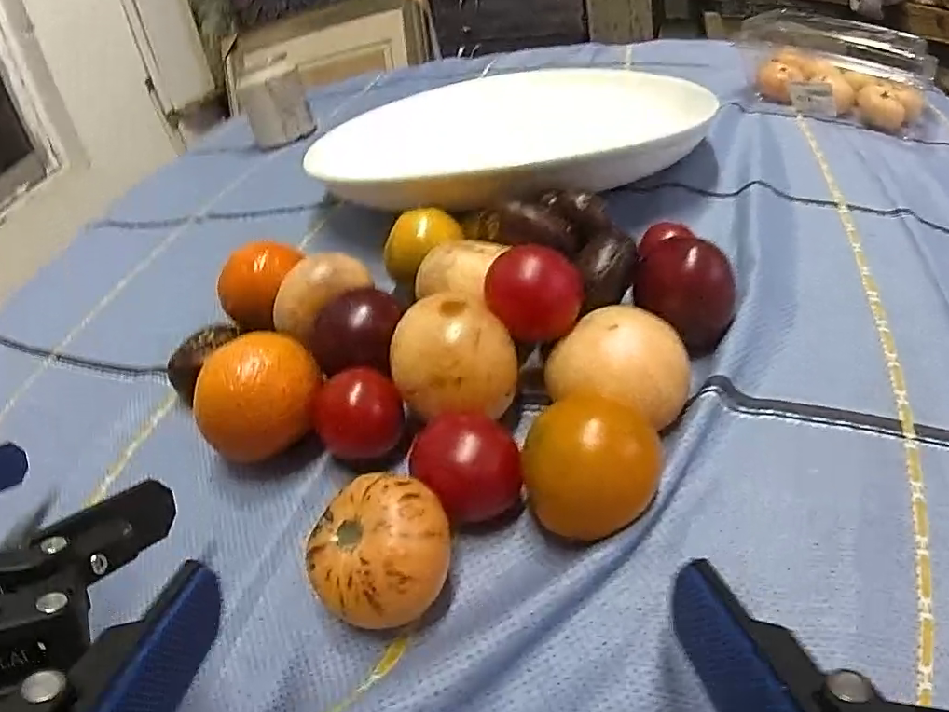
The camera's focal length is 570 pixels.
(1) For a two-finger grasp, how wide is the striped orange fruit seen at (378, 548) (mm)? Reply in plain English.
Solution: A grasp on the striped orange fruit seen at (378, 548) requires a jaw opening of about 37mm.
